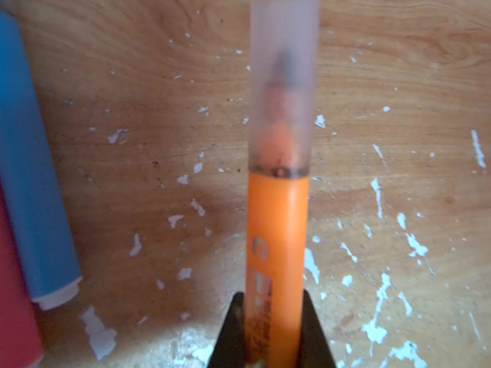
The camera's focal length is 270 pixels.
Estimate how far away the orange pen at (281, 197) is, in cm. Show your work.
Physical span ≈ 1.4 cm
Edge pixels: (248, 196), (307, 198)
Apparent span = sqrt((307 - 248)^2 + (198 - 196)^2) = 59 px
Distance from the camera = focal length * physical span / apparent span = 270 * 1.4 / 59 = 6.4 cm
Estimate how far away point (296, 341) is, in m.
0.068
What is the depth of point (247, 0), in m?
0.142
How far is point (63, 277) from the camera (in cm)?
9.6
